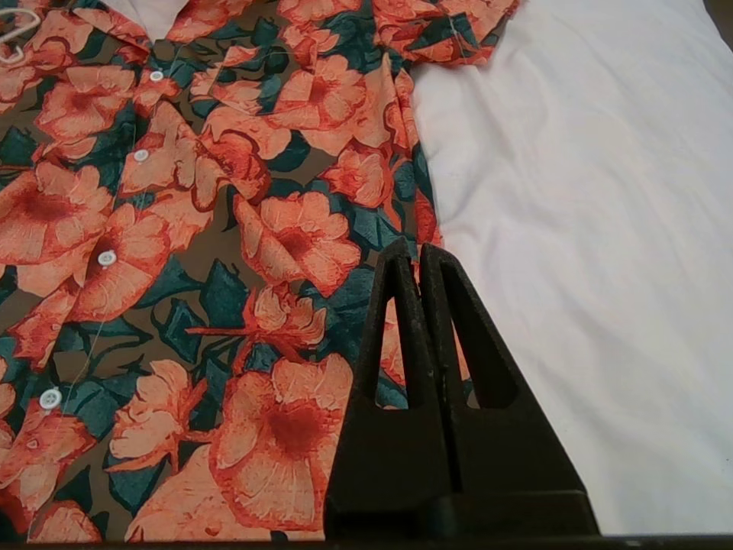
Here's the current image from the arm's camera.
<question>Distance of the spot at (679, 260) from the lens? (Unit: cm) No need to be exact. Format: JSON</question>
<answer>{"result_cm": 32}</answer>
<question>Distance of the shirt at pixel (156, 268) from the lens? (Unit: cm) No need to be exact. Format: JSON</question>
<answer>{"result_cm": 35}</answer>
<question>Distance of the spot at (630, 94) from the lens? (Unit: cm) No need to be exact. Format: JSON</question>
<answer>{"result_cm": 41}</answer>
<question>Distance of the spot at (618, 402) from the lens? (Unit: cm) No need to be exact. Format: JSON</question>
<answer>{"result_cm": 28}</answer>
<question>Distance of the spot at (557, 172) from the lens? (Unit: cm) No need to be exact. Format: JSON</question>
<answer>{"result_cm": 37}</answer>
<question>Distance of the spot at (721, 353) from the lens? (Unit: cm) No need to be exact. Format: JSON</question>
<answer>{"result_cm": 29}</answer>
